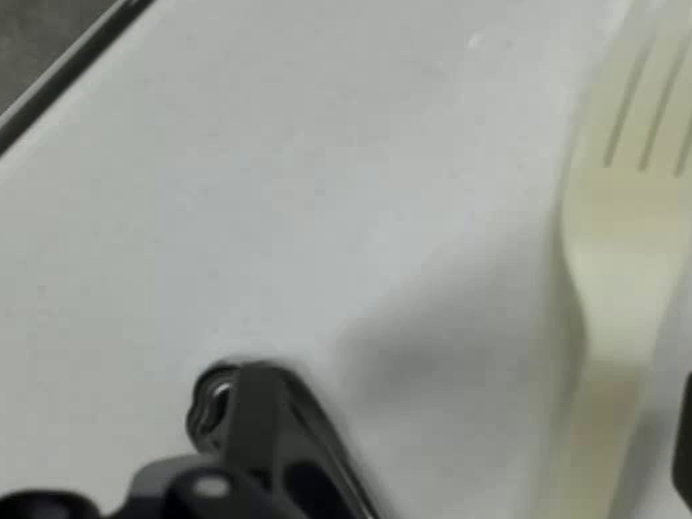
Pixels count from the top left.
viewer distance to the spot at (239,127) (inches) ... 6.7
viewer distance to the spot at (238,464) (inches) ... 5.0
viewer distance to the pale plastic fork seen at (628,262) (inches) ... 6.9
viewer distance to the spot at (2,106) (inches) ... 40.0
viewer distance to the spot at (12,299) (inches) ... 7.0
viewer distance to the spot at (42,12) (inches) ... 39.1
